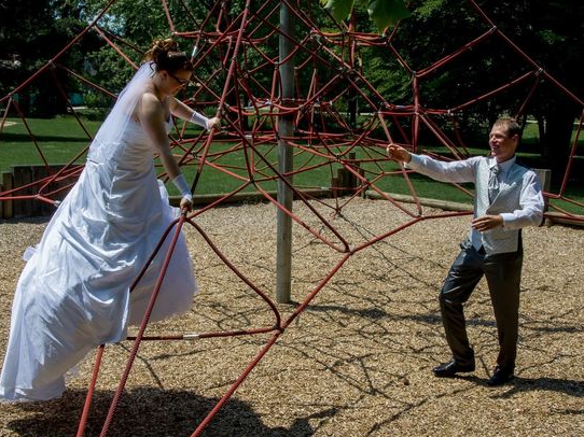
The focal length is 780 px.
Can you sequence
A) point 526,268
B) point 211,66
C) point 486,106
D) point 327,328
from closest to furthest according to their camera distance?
point 327,328
point 526,268
point 486,106
point 211,66

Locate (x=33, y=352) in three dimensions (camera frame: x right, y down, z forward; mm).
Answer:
(-1030, 536, 3120)

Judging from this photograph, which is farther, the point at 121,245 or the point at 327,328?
the point at 327,328

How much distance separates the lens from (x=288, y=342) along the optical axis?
15.0ft

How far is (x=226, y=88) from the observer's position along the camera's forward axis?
3468 mm

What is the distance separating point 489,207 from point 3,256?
4.25m

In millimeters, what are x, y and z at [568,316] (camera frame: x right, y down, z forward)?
(1869, 667, 5217)

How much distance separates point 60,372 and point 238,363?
1.26 m

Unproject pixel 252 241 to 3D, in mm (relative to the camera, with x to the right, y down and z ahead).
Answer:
(-369, 218, 7308)

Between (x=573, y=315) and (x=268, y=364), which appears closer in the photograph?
(x=268, y=364)

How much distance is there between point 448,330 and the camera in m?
4.00

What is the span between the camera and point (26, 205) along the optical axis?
813 cm

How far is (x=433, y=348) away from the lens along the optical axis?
4545 mm

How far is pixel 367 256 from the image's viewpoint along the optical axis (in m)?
6.82

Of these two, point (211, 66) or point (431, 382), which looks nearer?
point (431, 382)

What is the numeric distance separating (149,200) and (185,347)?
53.9 inches

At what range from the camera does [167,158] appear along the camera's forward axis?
10.4 ft

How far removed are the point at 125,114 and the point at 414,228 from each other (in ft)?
17.1

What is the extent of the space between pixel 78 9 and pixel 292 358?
35673mm

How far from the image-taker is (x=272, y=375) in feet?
13.3

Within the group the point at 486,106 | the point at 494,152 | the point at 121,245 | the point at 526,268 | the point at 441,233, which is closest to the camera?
the point at 121,245

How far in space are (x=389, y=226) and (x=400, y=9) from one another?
224 inches

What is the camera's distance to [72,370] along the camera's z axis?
3.48 metres
